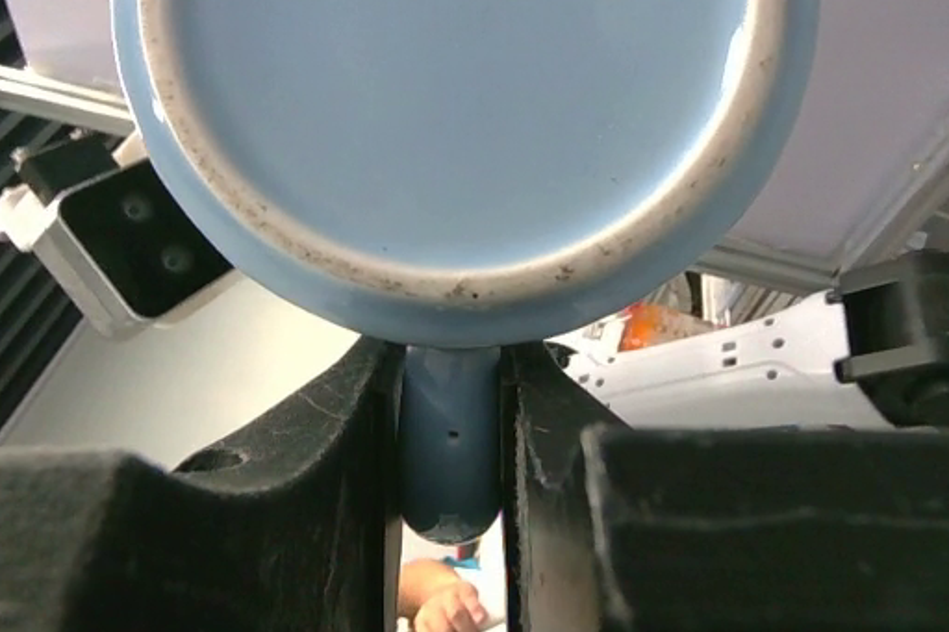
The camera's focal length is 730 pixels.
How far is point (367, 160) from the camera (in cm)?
8.9
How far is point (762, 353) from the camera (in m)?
0.406
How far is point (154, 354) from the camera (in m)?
3.421
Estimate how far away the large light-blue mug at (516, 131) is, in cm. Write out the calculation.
Real size ≈ 8.1 cm
Edge pixels: (143, 131), (788, 131)
Size in the image = 788 - 143 = 645 px
Distance = focal length × real size / size in the image = 730 × 8.1 / 645 = 9.2 cm
